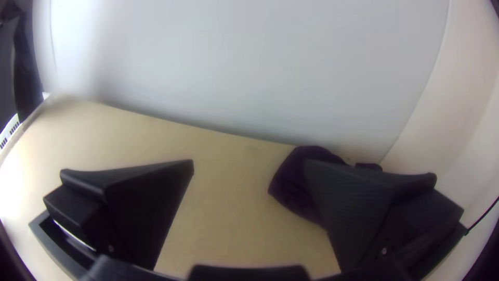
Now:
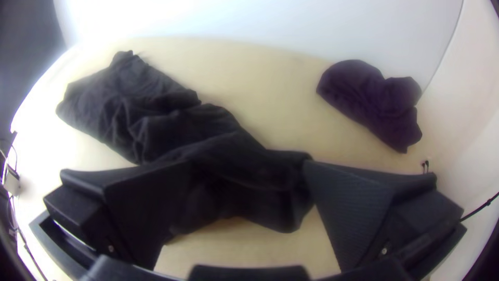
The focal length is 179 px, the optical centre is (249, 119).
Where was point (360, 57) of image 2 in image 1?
[323, 128]
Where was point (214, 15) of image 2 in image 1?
[172, 89]
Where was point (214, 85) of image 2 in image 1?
hidden
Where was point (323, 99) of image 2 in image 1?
[274, 199]
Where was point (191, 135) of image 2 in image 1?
hidden
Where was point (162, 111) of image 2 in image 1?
hidden
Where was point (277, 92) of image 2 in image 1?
[228, 197]
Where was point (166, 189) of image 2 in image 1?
on the gripper
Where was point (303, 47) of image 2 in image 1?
[262, 123]
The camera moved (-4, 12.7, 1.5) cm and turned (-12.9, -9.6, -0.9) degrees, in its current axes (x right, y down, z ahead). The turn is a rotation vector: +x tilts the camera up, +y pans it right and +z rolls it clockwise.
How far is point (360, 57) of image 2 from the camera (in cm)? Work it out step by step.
Match in image 1: (323, 128)
Lens distortion: too large to triangulate
Estimated depth ≈ 50.4 cm
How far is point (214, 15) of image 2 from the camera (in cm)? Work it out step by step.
Match in image 1: (172, 89)
Lens distortion: too large to triangulate
Estimated depth ≈ 52.6 cm
